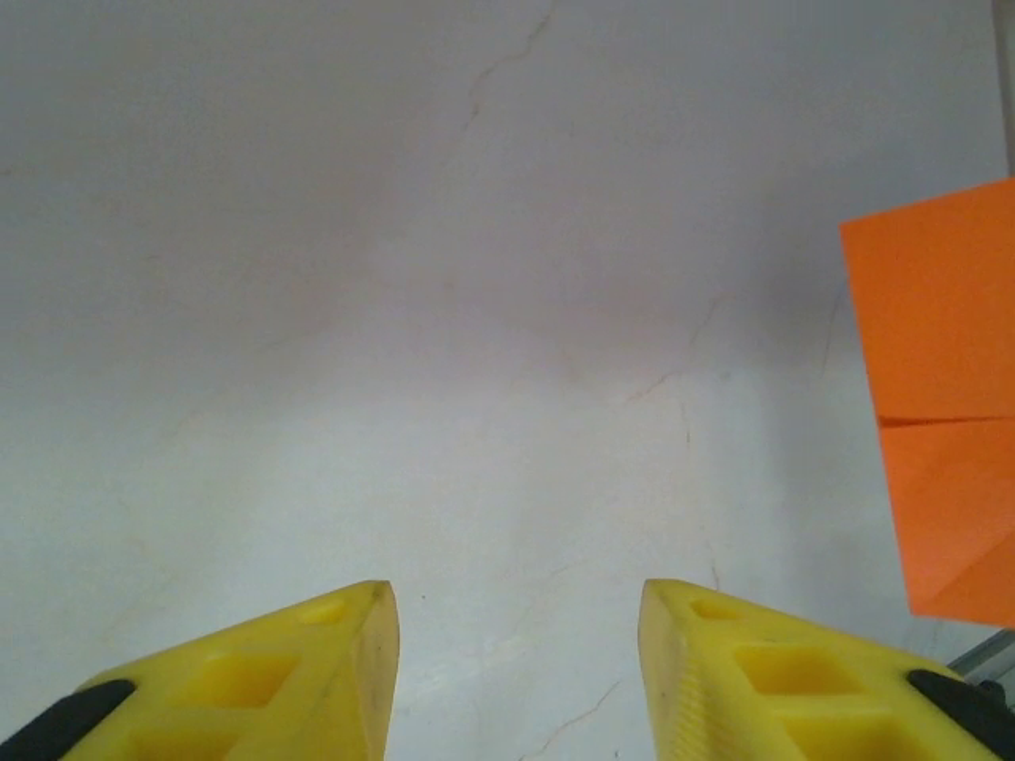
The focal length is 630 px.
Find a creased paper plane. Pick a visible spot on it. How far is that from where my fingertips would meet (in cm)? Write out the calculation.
Where the fingertips would meet: at (518, 611), depth ≈ 9.4 cm
Creased paper plane: at (939, 427), depth ≈ 28.4 cm
Forward = object depth − fingertip depth = 28.4 − 9.4 = 19.0 cm
Right of the fingertips ≈ 19.7 cm
Down from the fingertips ≈ -1.3 cm
Straight-line distance = √(forward² + right² + down²) = √(19.0² + 19.7² + (-1.3)²) = 27.4 cm
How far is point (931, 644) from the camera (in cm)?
43.9
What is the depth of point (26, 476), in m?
0.181
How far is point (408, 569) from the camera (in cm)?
24.0
